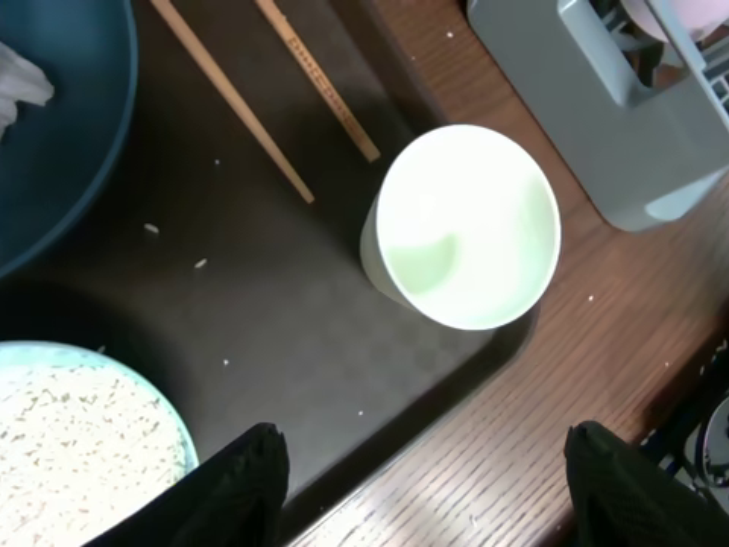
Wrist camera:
[request] Distance between end-effector fingertips and the rice?
1) 303 mm
2) 186 mm
3) 70 mm
4) 114 mm
[reply] 2) 186 mm
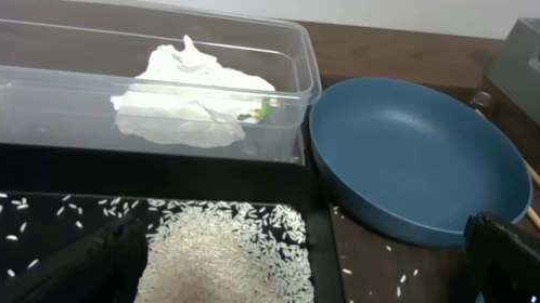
[request] Distance between end-effector fingertips and the black tray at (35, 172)?
1) 248 mm
2) 527 mm
3) 1120 mm
4) 2383 mm
[reply] 1) 248 mm
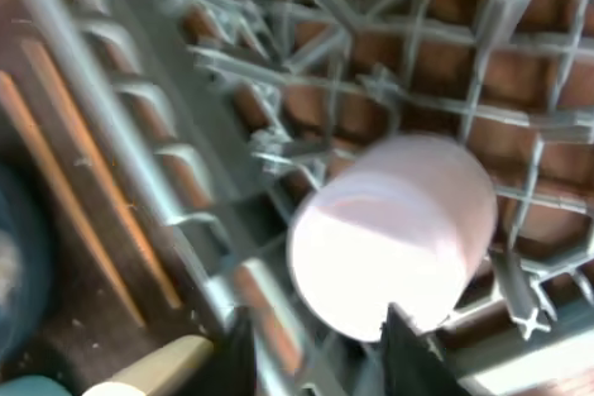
[request] Distance between end-effector fingertips and the pale pinkish cup?
1) 21 mm
2) 10 mm
3) 43 mm
[reply] 3) 43 mm
